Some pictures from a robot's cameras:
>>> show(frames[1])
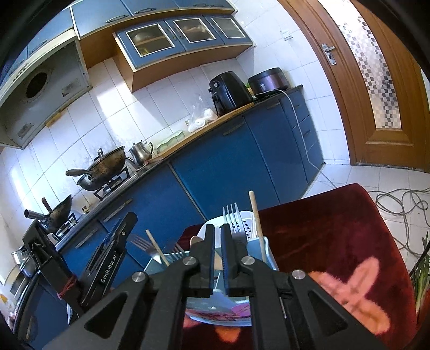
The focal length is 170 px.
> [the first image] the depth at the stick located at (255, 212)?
6.6 inches
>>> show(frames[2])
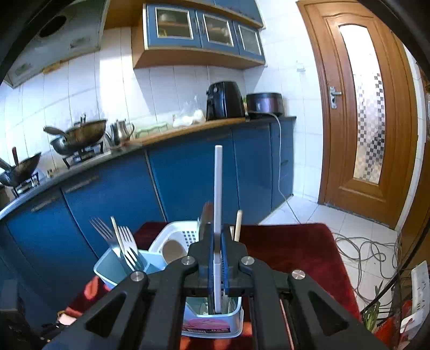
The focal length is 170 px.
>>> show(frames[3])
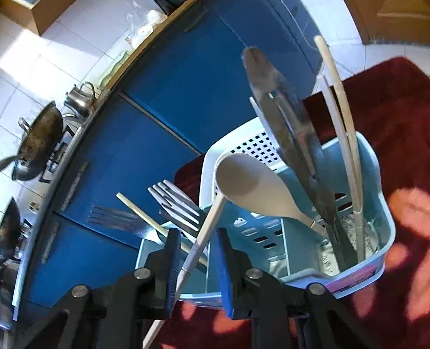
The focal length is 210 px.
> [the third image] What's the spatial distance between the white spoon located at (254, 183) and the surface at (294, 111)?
1.8 inches
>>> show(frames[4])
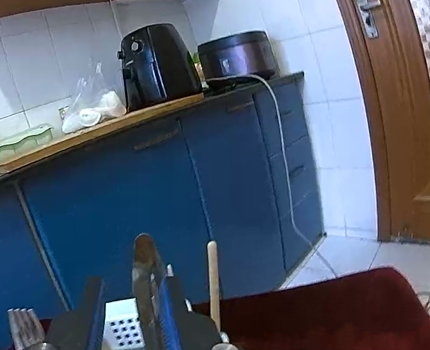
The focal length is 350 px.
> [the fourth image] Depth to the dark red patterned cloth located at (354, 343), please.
12.3 inches
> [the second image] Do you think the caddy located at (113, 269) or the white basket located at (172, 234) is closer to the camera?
the caddy
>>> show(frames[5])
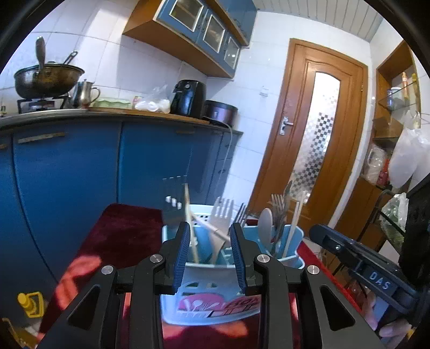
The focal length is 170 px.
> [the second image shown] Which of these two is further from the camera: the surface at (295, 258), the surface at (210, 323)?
the surface at (295, 258)
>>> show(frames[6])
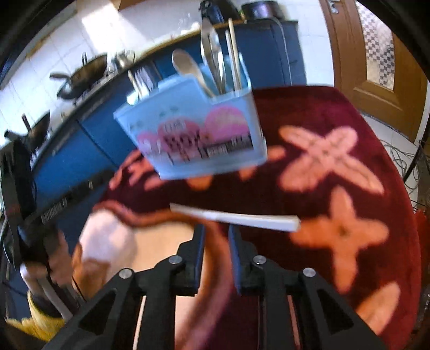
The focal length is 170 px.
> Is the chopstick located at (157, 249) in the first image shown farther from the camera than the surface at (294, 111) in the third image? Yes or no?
yes
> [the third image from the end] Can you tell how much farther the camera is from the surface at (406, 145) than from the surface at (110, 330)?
37.2 inches
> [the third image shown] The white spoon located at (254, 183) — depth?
4.5 inches
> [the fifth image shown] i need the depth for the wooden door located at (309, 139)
50.5 inches
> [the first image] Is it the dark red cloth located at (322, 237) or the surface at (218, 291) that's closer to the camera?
the surface at (218, 291)
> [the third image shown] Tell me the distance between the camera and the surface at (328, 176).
4.4 inches
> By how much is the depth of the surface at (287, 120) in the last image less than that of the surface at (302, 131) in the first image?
33.7 inches
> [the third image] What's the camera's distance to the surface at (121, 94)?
20.1 inches
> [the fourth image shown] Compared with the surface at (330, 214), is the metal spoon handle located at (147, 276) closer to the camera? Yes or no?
yes
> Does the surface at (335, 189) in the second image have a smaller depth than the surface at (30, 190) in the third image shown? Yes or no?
no
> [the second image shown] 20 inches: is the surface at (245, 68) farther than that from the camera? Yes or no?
yes
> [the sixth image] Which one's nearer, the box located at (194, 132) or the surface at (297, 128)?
the box located at (194, 132)
